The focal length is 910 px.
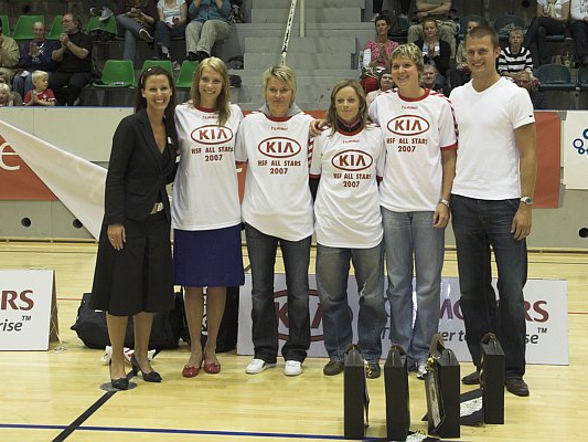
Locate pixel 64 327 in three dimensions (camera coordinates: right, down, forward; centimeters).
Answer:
(-156, 73, 620)

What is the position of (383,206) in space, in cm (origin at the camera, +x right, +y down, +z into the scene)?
(47, -8, 476)

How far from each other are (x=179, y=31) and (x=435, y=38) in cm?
346

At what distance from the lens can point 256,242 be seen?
494 cm

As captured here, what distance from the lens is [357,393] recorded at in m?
3.99

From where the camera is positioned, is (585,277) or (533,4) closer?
(585,277)

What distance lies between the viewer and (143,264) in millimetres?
4744

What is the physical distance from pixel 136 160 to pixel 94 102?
7712 millimetres

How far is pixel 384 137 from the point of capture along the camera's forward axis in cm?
477

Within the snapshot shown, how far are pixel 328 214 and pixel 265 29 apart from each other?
7784 mm

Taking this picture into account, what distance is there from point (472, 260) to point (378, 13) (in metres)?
7.56

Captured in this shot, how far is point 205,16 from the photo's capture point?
38.6 feet

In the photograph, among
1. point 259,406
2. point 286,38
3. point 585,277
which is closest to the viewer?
point 259,406

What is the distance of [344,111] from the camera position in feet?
15.5

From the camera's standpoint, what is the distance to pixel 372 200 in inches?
187

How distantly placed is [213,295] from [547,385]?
1.89m

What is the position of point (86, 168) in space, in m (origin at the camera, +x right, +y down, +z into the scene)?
(-2.13, -0.54, 9.34)

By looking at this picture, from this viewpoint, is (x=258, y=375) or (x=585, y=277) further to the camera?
(x=585, y=277)

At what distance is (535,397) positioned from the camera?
4652 mm

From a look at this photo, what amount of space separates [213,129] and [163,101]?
1.04 feet

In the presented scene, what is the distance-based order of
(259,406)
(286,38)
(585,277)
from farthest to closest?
(286,38) → (585,277) → (259,406)

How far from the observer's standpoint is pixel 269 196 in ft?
15.9
